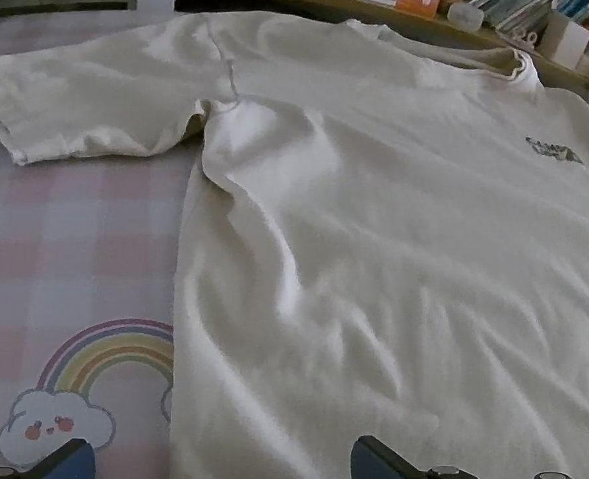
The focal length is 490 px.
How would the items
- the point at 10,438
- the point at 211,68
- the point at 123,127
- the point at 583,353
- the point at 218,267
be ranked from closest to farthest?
the point at 10,438 < the point at 218,267 < the point at 583,353 < the point at 123,127 < the point at 211,68

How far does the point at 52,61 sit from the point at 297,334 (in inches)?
11.91

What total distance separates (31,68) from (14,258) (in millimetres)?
208

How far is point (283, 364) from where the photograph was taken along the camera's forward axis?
178 millimetres

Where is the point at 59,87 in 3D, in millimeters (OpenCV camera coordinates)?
(-160, -114, 310)

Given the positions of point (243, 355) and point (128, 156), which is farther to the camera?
point (128, 156)

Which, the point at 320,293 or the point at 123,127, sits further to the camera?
the point at 123,127

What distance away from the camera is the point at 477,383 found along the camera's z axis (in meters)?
0.199

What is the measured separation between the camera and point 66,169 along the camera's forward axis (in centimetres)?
24.6

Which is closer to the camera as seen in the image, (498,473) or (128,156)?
(498,473)

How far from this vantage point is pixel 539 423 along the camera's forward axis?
0.625 feet

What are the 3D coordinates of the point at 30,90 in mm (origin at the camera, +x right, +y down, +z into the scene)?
(-180, -113, 302)

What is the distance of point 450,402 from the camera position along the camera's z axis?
0.188 metres

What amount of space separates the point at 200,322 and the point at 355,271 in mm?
82

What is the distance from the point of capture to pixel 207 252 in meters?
0.213

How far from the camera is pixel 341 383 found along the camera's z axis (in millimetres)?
182

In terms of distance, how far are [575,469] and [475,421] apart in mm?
58

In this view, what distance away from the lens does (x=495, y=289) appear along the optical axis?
250mm

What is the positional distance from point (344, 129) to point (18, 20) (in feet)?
1.179

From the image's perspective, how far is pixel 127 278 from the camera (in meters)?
0.199

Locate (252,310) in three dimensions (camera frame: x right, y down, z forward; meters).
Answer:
(-0.017, 0.028, 0.192)

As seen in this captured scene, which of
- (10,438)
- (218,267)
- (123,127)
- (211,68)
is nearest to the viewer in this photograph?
(10,438)

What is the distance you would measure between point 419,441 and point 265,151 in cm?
17.3
